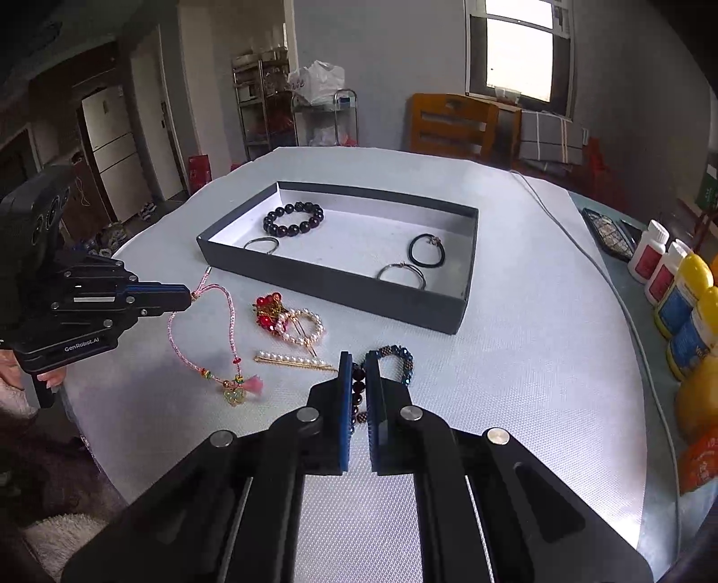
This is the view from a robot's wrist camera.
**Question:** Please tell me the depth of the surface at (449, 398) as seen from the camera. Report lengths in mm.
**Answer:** 180 mm

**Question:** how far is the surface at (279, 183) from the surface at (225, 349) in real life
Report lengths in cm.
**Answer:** 27.9 cm

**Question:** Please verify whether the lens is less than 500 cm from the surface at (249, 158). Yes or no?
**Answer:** Yes

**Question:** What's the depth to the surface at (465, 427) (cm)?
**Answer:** 16.3 cm

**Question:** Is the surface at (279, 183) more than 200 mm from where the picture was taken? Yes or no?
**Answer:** Yes

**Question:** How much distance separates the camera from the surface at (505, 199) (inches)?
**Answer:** 16.4 in

